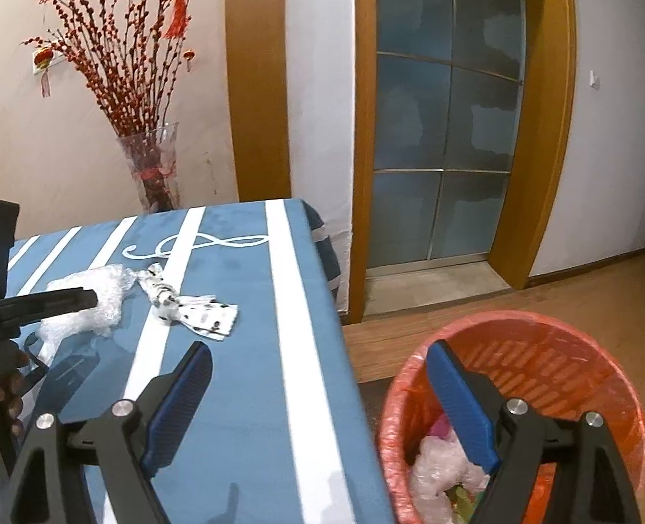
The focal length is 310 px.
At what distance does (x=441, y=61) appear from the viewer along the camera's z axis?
1016 millimetres

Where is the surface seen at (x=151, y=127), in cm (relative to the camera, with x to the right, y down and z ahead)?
(-33.0, -26.1, 48.3)

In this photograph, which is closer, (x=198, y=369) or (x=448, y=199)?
(x=198, y=369)

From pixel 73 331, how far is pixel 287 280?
23.2cm

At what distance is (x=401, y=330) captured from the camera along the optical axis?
4.142 ft

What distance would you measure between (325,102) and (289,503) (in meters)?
0.889

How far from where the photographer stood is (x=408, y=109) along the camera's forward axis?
112.6 cm

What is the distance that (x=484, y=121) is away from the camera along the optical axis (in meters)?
1.196

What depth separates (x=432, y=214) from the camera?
56.45 inches

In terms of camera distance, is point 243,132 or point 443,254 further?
point 443,254

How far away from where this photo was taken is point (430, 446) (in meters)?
0.266

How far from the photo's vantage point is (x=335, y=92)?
781mm

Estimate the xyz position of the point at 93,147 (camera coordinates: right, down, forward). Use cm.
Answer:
(-71.1, -35.9, 70.3)

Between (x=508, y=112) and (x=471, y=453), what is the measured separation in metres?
1.633

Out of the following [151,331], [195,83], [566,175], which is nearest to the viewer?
[151,331]

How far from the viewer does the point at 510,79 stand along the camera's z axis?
3.541 feet

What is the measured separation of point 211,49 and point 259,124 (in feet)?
0.876

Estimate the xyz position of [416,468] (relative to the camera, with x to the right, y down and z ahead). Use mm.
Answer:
(97, 211, 250)

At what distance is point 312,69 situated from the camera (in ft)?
2.408

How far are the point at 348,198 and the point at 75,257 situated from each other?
31.41 inches

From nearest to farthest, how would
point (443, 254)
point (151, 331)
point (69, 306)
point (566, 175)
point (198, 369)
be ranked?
point (198, 369) < point (69, 306) < point (151, 331) < point (566, 175) < point (443, 254)

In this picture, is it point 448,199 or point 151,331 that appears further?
point 448,199

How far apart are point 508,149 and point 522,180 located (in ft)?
0.587
